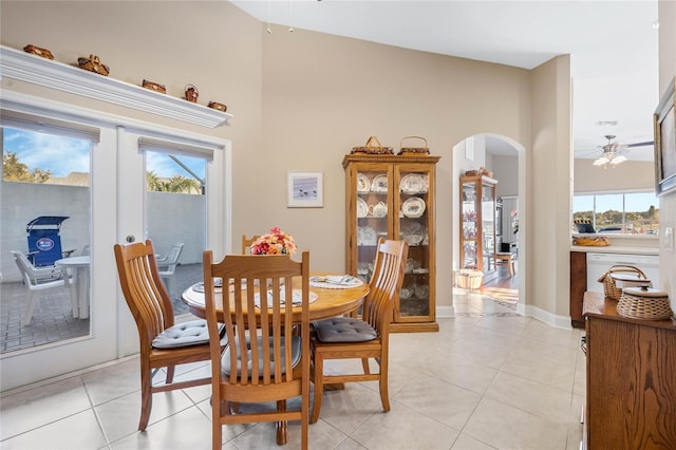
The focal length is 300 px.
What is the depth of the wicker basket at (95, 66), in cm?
226.8
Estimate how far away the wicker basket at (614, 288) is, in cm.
167.7
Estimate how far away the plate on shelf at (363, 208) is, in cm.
336.5
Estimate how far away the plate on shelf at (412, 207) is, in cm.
336.5
